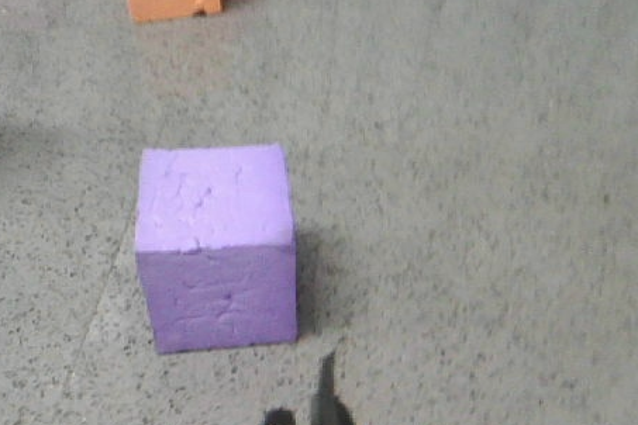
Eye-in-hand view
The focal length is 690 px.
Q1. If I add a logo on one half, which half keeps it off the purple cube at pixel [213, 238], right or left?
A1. right

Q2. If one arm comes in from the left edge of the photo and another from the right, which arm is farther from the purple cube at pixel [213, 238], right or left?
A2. right

